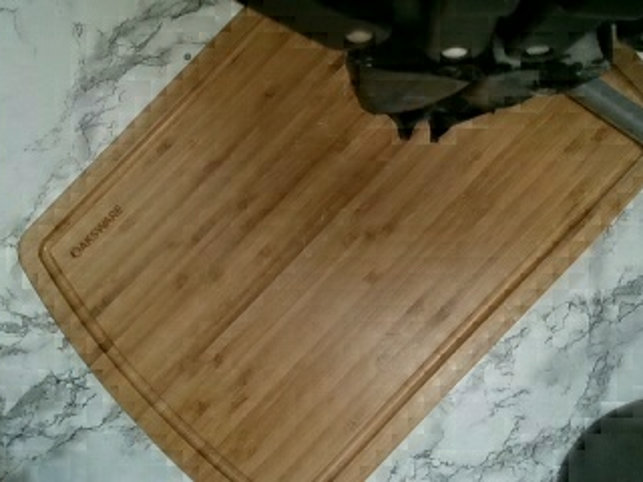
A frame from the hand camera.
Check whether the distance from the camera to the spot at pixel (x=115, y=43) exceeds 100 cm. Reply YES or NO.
NO
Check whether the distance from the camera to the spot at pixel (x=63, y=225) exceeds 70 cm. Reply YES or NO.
NO
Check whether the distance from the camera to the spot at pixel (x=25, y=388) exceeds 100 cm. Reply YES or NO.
NO
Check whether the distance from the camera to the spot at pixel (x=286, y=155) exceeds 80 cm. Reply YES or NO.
NO
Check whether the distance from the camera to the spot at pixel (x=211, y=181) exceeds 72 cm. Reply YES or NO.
NO
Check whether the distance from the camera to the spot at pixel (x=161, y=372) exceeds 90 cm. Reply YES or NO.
NO
